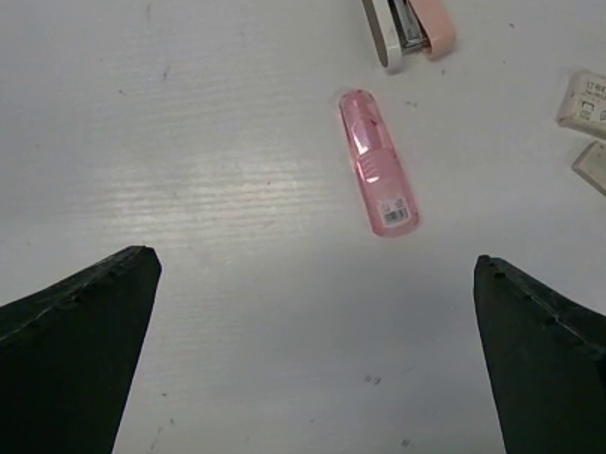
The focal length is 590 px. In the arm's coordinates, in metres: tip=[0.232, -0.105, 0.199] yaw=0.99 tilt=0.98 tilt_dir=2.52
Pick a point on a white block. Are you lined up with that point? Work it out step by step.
White block: at (600, 167)
Going straight down, the gripper lands at: (305, 259)
Offset right in the image ~ 0.168 m
Offset up in the image ~ 0.055 m
Image right, in the arm's axes = (cos(yaw), sin(yaw)) = (cos(0.99), sin(0.99)) = (0.549, 0.836)
Image up, in the arm's axes = (-sin(yaw), cos(yaw)) = (-0.836, 0.549)
Move = offset right * image right + offset up * image up = 0.168 * (0.549, 0.836) + 0.055 * (-0.836, 0.549) = (0.046, 0.171) m
New position = tip + move = (0.232, -0.105) + (0.046, 0.171) = (0.278, 0.066) m
Length of the move = sqrt(0.046**2 + 0.171**2) = 0.177 m
Lined up (within 0.02 m)? 0.177 >= 0.02, so no
